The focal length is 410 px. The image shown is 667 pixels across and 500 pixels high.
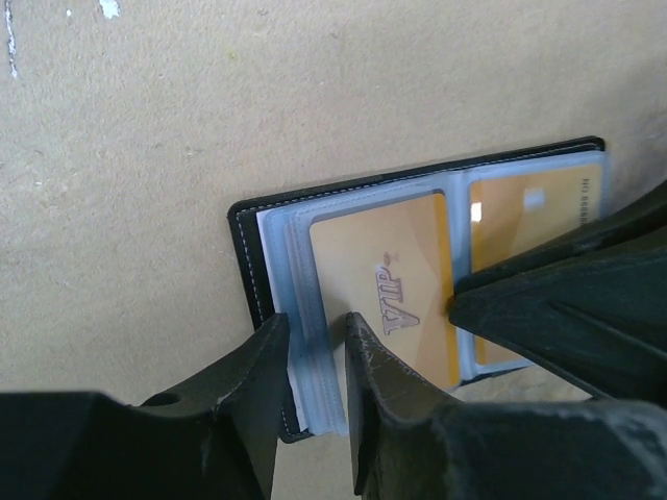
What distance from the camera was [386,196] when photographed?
15.1cm

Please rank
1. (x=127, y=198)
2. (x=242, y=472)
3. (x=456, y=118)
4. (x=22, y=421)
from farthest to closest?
(x=456, y=118)
(x=127, y=198)
(x=242, y=472)
(x=22, y=421)

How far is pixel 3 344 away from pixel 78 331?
0.074 ft

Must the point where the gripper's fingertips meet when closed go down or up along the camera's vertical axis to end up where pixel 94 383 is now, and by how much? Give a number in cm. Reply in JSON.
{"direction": "down", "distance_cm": 2.2}

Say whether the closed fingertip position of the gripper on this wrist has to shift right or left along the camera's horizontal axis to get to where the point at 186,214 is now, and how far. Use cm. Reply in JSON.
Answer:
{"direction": "left", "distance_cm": 4.4}

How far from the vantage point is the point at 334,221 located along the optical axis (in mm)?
146

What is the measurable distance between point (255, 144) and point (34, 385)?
114mm

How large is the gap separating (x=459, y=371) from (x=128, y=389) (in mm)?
135

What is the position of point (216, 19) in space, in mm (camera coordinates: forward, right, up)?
(127, -39, 74)

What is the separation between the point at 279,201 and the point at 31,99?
8.0 centimetres

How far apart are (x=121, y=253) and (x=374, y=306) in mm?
93

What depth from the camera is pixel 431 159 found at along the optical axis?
0.159 metres

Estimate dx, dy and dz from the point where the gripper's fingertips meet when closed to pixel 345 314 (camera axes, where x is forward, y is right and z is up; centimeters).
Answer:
(0.7, 1.1, 0.2)

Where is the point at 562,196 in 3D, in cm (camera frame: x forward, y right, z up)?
(17.2, 9.6, 2.4)

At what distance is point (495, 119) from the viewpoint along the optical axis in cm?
16.2

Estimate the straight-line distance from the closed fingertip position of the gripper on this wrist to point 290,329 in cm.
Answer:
1.1

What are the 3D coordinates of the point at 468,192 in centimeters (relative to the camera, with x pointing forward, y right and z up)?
(16.1, 5.1, 2.4)

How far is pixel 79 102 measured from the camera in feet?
0.403

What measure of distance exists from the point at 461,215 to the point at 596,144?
75 millimetres

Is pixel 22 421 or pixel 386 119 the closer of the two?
pixel 22 421

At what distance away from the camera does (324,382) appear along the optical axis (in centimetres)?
16.3

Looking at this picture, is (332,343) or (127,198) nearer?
(127,198)

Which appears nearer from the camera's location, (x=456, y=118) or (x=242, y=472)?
(x=242, y=472)

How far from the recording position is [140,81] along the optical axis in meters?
0.126

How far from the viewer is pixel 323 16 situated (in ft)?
0.444

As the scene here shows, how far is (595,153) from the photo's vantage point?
173 millimetres

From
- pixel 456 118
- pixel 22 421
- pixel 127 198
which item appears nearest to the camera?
pixel 22 421
